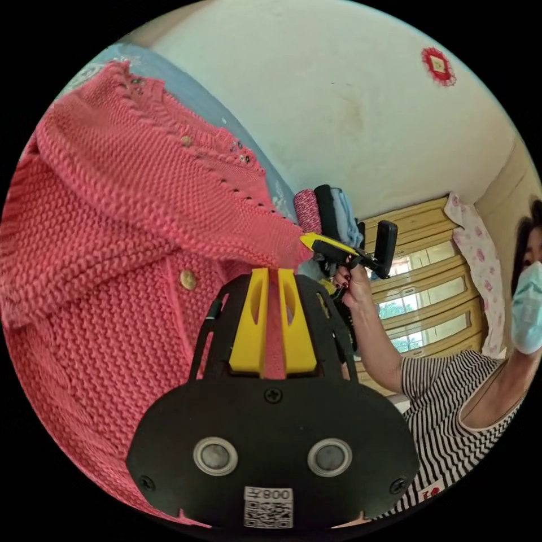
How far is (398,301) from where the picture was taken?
4.311 ft

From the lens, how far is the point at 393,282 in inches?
52.70

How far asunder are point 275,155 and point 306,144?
178mm

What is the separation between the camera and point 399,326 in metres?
1.275

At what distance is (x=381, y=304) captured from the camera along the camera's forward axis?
4.607 ft

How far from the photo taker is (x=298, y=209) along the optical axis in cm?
86.5

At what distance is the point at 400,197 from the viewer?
3.841 feet

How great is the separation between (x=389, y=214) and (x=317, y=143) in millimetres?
1296

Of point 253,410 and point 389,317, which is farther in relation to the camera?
point 389,317

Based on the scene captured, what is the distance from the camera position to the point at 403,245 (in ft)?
4.198

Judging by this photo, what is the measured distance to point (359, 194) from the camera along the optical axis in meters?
1.127

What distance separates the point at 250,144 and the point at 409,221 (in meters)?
1.716

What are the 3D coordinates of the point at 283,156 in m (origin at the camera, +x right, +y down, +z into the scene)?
(0.055, -0.644, 0.709)

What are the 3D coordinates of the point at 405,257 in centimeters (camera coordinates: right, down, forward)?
(136.5, -19.9, 128.0)

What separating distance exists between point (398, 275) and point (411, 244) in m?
0.361

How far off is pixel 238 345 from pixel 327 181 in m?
1.191

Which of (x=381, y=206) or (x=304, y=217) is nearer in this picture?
(x=304, y=217)

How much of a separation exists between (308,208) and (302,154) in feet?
1.021

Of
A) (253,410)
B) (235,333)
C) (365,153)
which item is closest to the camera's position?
(253,410)

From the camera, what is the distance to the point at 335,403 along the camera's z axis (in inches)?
1.70

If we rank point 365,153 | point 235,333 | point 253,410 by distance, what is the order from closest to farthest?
point 253,410 < point 235,333 < point 365,153

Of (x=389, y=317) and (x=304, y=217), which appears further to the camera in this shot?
(x=389, y=317)

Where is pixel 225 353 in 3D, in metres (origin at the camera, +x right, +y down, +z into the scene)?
(-0.022, 0.035, 0.065)
